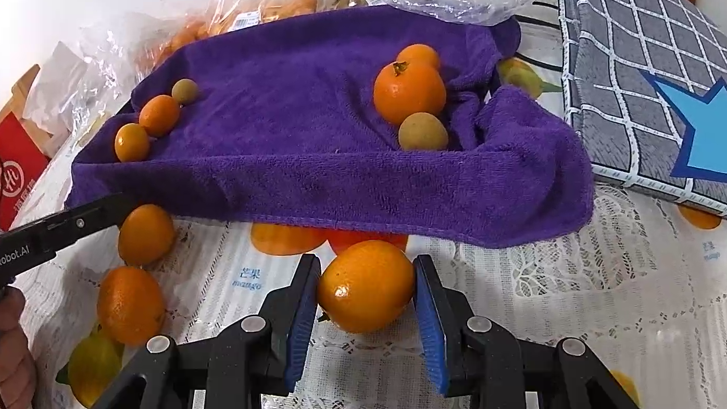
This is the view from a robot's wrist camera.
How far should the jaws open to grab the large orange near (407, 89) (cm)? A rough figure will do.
The large orange near (407, 89): about 4 centimeters.
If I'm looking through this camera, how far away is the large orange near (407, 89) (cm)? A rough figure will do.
17 centimeters from the camera.
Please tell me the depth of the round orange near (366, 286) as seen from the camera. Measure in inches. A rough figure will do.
Estimated at 4 inches.
